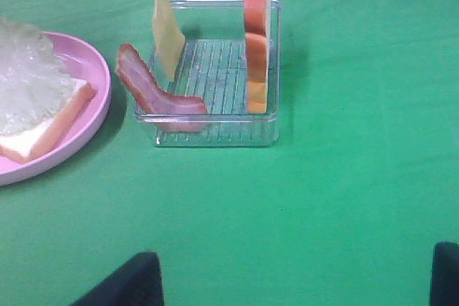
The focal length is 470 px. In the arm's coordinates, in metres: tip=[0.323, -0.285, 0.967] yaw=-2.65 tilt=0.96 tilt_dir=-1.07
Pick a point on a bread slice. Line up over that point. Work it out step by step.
Bread slice: at (28, 145)
Going straight down, the gripper lands: below the picture
Offset right in the picture ≈ -0.237 m
Offset up in the picture ≈ 0.216 m
Picture right, in the arm's axes = (cos(yaw), sin(yaw)) = (cos(-2.65), sin(-2.65)) = (-0.882, -0.472)
Picture up, in the arm's axes = (-sin(yaw), cos(yaw)) = (0.472, -0.882)
Move = offset right × picture right + offset up × picture up = -0.237 × (-0.882, -0.472) + 0.216 × (0.472, -0.882) = (0.311, -0.079) m
New position = tip + move = (0.323, -0.285) + (0.311, -0.079) = (0.634, -0.364) m
Length of the move = √(0.311² + (-0.079)²) = 0.321 m
Lined up to begin with (within 0.02 m)? 0.321 ≥ 0.02, so no
